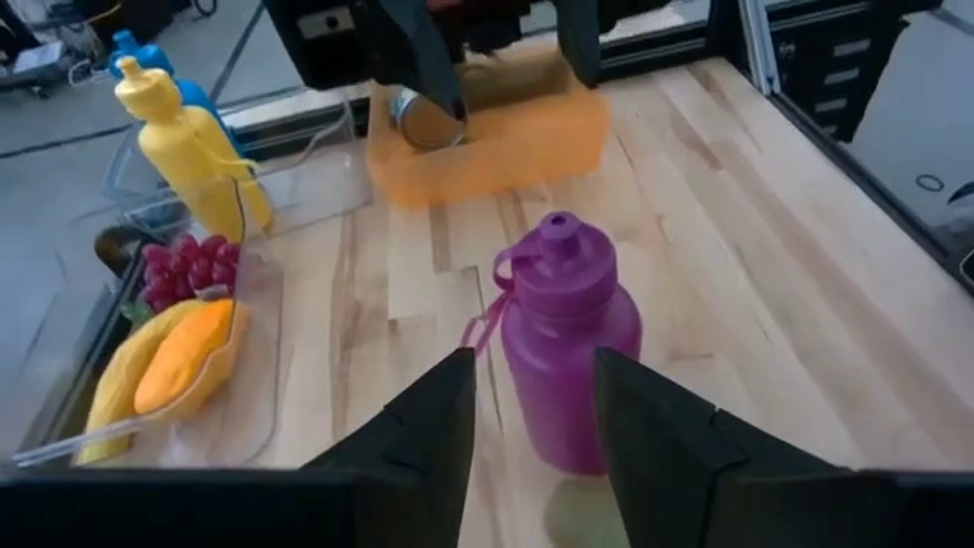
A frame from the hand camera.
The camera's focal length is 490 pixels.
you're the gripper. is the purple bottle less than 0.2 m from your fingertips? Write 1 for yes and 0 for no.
1
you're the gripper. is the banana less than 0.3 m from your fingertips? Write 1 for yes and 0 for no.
0
